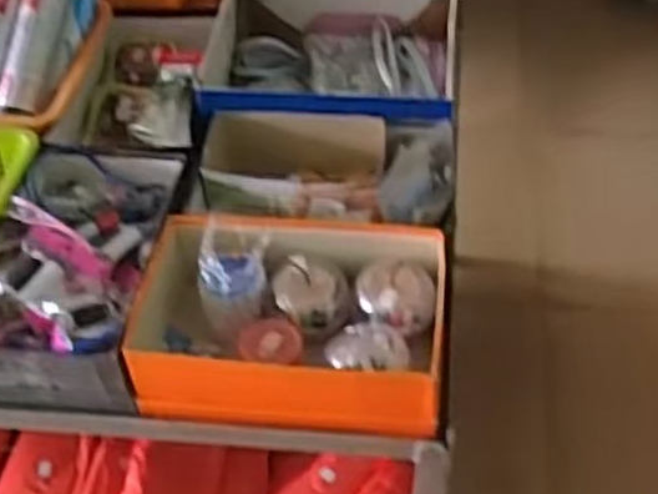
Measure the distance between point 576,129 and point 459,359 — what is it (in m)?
0.87

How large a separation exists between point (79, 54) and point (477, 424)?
44.75 inches

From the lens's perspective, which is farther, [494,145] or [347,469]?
[494,145]

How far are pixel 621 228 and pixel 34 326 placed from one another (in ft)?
5.11

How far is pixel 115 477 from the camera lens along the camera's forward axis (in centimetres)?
145.2

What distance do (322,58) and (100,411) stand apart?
633 mm

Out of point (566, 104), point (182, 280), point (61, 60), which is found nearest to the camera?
point (182, 280)

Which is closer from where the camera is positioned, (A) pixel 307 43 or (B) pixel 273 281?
(B) pixel 273 281

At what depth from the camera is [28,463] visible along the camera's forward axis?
1447 millimetres

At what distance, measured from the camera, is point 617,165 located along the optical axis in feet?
7.63

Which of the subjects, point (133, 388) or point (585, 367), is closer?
point (133, 388)

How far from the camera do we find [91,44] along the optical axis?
1.28m

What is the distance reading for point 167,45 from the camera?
1352 mm

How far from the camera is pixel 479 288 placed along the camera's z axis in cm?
211.6

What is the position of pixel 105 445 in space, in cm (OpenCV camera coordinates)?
(-37.1, 33.0, 147.8)

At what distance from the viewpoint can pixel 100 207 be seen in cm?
113.3

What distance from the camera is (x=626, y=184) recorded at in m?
2.25

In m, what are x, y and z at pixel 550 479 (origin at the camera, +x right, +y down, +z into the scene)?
(0.450, 0.472, 1.776)

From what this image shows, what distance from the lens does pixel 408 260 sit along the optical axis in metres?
1.00

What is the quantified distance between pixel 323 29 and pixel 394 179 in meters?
0.41

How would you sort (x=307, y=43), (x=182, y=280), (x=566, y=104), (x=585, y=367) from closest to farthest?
(x=182, y=280), (x=307, y=43), (x=585, y=367), (x=566, y=104)

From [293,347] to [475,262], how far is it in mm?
1253

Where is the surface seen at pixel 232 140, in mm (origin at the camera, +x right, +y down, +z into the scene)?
(-133, -147, 1238)
